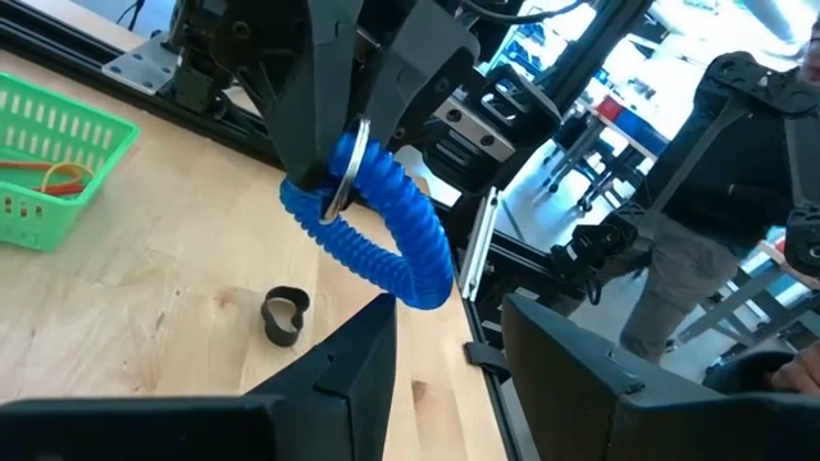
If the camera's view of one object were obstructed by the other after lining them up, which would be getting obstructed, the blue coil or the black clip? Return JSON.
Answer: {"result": "the black clip"}
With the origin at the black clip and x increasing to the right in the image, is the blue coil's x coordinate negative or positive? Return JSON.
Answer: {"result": "positive"}
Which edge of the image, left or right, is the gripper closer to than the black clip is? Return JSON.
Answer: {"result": "right"}
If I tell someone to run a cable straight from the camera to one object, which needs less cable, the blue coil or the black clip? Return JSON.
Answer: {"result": "the blue coil"}
